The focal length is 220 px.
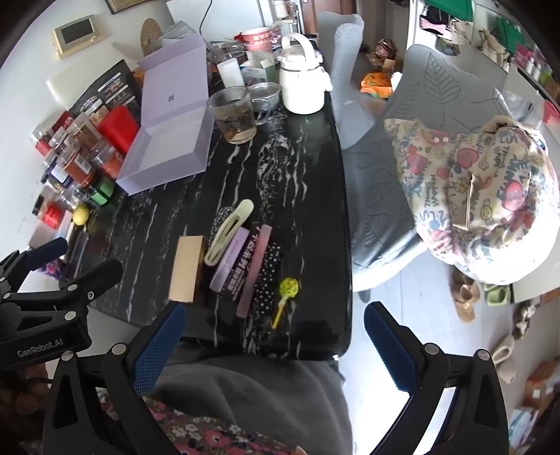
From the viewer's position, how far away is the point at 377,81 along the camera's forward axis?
125.7 centimetres

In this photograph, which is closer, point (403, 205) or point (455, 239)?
point (455, 239)

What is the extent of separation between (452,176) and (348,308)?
0.770 feet

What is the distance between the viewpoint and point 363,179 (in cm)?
50.3

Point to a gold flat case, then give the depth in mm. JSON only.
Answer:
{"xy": [187, 268], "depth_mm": 295}

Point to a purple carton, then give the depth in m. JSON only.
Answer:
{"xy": [229, 264], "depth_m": 0.278}

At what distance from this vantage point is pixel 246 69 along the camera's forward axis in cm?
47.9

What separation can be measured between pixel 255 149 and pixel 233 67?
24.3cm

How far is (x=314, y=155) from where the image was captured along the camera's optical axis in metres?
0.392

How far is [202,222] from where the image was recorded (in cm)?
38.6

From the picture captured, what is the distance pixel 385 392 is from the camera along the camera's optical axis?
710mm

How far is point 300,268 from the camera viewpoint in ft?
1.047

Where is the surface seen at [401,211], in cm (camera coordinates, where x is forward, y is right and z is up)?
(34.7, 23.3, 5.0)

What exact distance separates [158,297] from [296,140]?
0.415m

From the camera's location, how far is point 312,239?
0.336 metres

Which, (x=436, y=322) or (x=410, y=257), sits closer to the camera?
(x=410, y=257)

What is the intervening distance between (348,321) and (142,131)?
2.258 ft

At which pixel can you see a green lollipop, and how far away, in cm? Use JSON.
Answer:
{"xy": [287, 292], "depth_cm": 27.4}

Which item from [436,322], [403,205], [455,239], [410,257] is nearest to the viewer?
[455,239]

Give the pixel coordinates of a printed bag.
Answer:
[472,196]

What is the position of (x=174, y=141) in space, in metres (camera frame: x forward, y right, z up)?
(0.491, -0.272, 0.261)

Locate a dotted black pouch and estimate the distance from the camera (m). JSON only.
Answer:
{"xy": [267, 280], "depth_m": 0.291}
